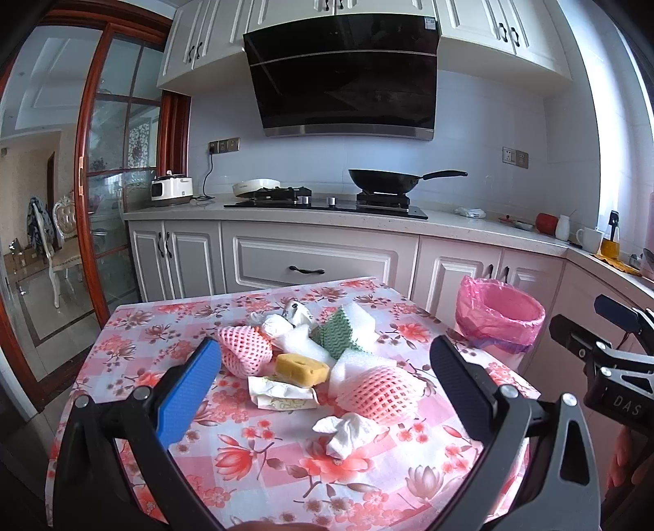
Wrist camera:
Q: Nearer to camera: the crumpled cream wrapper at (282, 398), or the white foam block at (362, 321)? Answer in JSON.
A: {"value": "crumpled cream wrapper"}
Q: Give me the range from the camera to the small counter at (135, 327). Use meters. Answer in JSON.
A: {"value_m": 0.455}
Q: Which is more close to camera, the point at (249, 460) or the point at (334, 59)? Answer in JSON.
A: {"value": "point at (249, 460)"}
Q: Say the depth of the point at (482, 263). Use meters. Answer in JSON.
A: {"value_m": 0.711}
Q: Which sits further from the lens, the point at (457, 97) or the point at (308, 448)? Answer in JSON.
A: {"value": "point at (457, 97)"}
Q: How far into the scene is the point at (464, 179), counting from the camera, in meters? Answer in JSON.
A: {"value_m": 1.119}
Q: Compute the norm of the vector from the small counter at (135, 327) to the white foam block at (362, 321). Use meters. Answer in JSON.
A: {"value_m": 0.511}
